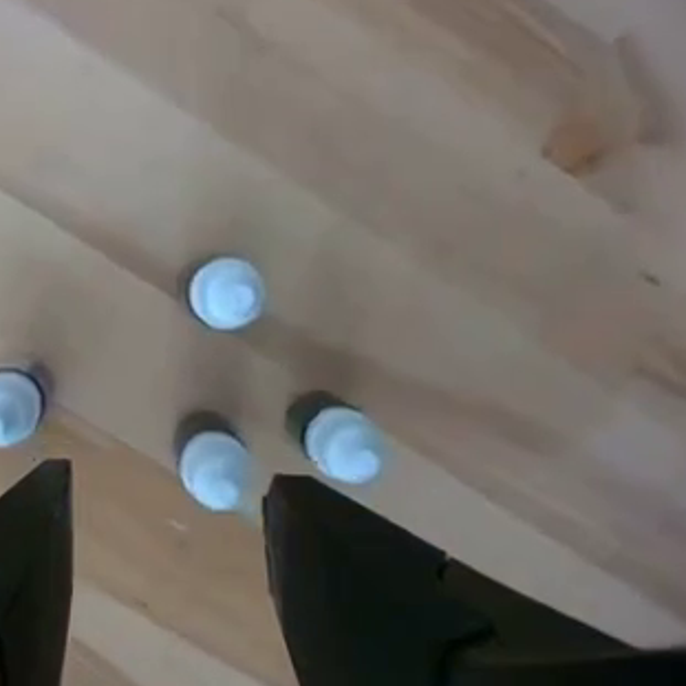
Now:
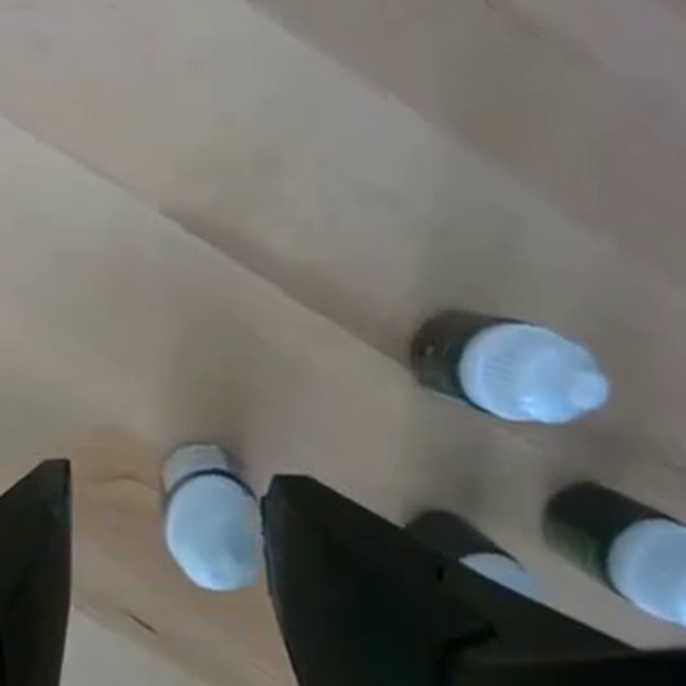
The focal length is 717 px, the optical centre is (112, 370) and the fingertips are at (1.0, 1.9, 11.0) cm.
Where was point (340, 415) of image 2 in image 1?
[128, 337]
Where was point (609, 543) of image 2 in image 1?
[306, 427]
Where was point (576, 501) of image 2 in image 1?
[304, 403]
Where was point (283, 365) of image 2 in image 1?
[83, 298]
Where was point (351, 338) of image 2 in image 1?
[134, 277]
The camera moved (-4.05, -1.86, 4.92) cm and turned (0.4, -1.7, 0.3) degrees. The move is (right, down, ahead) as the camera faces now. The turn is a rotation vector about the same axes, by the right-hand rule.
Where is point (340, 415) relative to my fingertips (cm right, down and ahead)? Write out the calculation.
Match in image 1: (128, 337)
Lens distortion: small
Without the rotation = (128, 337) rotated by (-0.4, 1.7, -0.3) degrees = (149, 342)
Parallax in x = 149 - 340 = -191 px
Pixels from centre = 149 - 112 = 37 px
Depth = (focal length * move right - pixels from centre * move ahead) / parallax = (717 * (-4.05) - 37 * 4.92) / (-191) = (-2903.85 - 182.04) / (-191) = -3085.89 / (-191) = 16.2 cm
Right of the camera = (x - centre x) * depth / focal length = (340 - 112) * 16.2 / 717 = 5.2 cm
Down from the camera = (y - centre y) * depth / focal length = (415 - 370) * 16.2 / 717 = 1.0 cm
Offset = (right, down, depth) - fingertips = (5.2, 1.0, 16.2) - (1.0, 1.9, 11.0) = (4.2, -0.9, 5.2) cm
If I closed now, would that point be between the fingertips? no
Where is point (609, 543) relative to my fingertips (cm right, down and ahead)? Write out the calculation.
Match in image 1: (306, 427)
Lens distortion: small
Without the rotation = (306, 427) rotated by (-0.4, 1.7, -0.3) degrees = (329, 431)
Parallax in x = 329 - 609 = -280 px
Pixels from centre = 329 - 112 = 217 px
Depth = (focal length * move right - pixels from centre * move ahead) / parallax = (717 * (-4.05) - 217 * 4.92) / (-280) = (-2903.85 - 1067.64) / (-280) = -3971.49 / (-280) = 14.2 cm
Right of the camera ~ 10.0 cm
Down from the camera ~ 3.5 cm
Offset = (right, down, depth) - fingertips = (10.0, 3.5, 14.2) - (1.0, 1.9, 11.0) = (9.0, 1.6, 3.2) cm
If I closed now, would that point be between the fingertips? no
